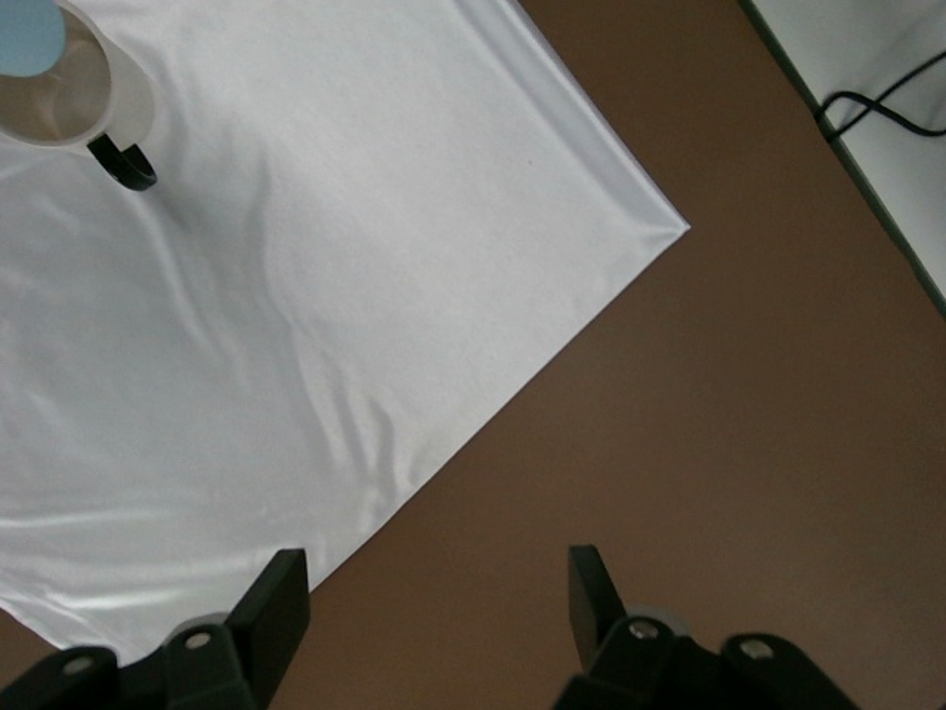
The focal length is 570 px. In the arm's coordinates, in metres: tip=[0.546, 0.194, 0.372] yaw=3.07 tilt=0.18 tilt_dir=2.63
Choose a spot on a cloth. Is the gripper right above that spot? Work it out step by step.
Cloth: at (254, 346)
Where the gripper would land: (392, 344)
Offset right in the picture ≈ -0.123 m
Offset up in the picture ≈ 0.003 m
Picture right, in the arm's axes = (cos(yaw), sin(yaw)) = (cos(3.07), sin(3.07)) = (-0.997, 0.072)
Picture up, in the arm's axes = (-sin(yaw), cos(yaw)) = (-0.072, -0.997)
Move = offset right × picture right + offset up × picture up = -0.123 × (-0.997, 0.072) + 0.003 × (-0.072, -0.997) = (0.122, -0.012) m
New position = tip + move = (0.546, 0.194) + (0.122, -0.012) = (0.668, 0.182) m
Distance to move = √(0.122² + (-0.012)²) = 0.123 m
Lined up (within 0.02 m)? 0.123 ≥ 0.02, so no
